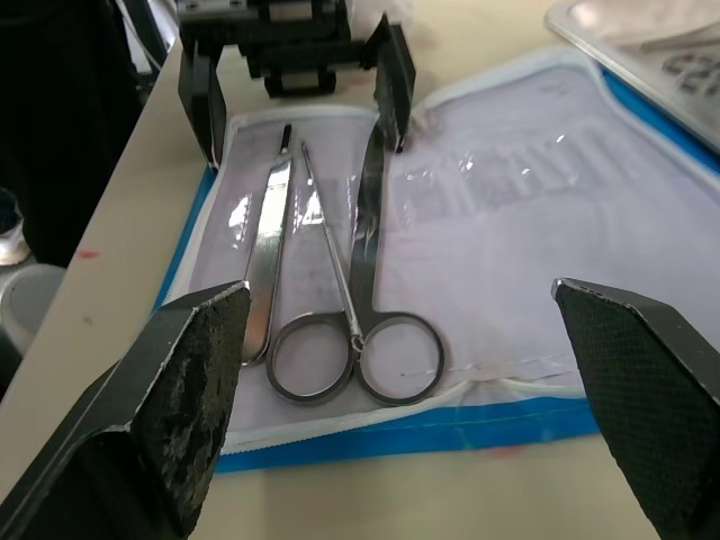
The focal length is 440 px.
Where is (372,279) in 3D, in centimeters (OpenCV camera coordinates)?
(0.4, 0.5, 13.4)

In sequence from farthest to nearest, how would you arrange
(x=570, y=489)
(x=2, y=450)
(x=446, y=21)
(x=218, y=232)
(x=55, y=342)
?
(x=446, y=21)
(x=218, y=232)
(x=55, y=342)
(x=2, y=450)
(x=570, y=489)

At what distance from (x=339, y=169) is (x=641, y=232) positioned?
4.28 inches

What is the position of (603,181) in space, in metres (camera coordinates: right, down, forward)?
(0.085, -0.029, 0.153)

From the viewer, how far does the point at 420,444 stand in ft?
0.330

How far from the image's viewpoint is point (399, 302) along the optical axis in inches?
4.98

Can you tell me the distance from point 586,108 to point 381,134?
0.293 feet

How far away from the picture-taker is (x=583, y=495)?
0.285 ft

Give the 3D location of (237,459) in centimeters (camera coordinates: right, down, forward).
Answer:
(-2.9, 4.6, 10.3)

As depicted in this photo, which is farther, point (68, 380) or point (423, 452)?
point (68, 380)

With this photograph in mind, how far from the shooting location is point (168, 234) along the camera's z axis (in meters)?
0.171

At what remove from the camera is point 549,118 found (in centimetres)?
18.6

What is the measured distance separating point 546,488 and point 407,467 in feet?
0.096

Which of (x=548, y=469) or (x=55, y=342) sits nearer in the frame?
(x=548, y=469)

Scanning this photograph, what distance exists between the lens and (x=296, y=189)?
17.0cm

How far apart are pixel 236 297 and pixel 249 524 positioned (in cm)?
5.0

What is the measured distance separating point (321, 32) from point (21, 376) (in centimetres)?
18.1

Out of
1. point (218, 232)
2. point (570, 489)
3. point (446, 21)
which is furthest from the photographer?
point (446, 21)

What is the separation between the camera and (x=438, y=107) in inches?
8.20

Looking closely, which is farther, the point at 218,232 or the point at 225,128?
the point at 225,128

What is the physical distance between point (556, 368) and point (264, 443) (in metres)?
0.071

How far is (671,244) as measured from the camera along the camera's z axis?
12.8 cm

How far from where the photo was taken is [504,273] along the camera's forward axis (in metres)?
0.129
